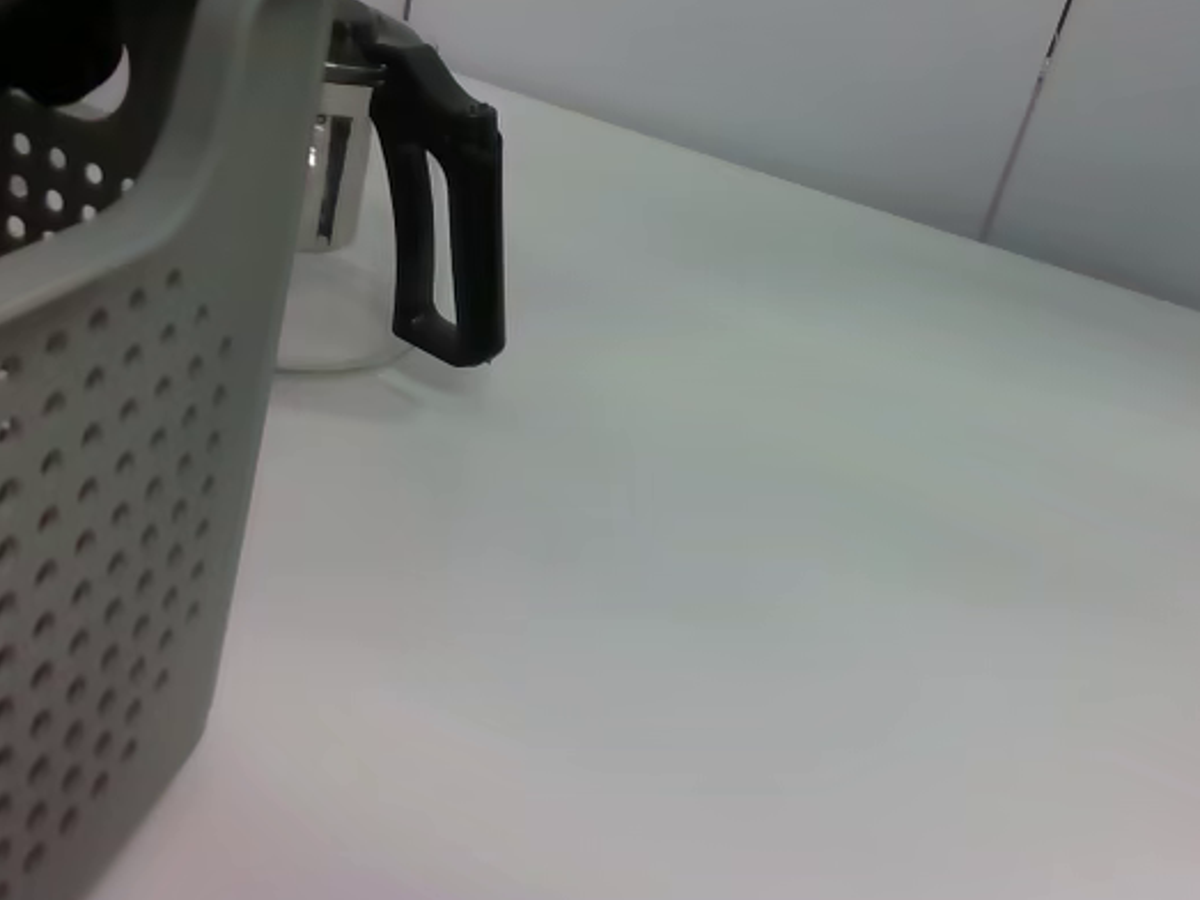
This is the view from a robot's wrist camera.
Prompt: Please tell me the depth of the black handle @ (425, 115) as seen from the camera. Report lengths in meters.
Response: 0.458m

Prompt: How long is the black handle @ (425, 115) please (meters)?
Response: 0.109m

